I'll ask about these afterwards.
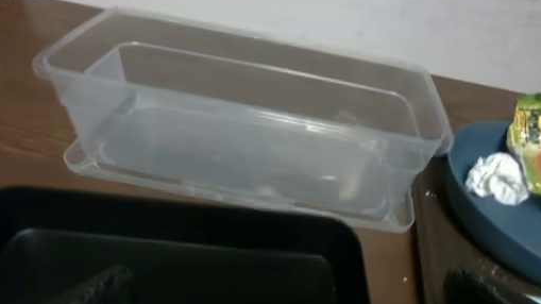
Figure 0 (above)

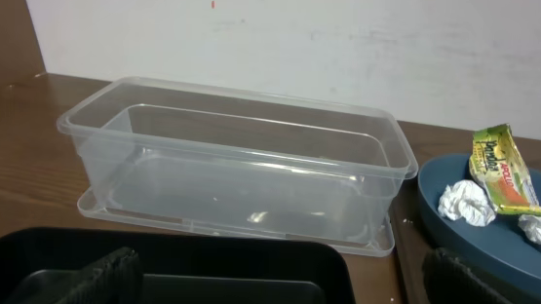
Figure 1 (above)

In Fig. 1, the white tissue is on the right.
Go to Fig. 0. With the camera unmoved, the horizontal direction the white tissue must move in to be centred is left.
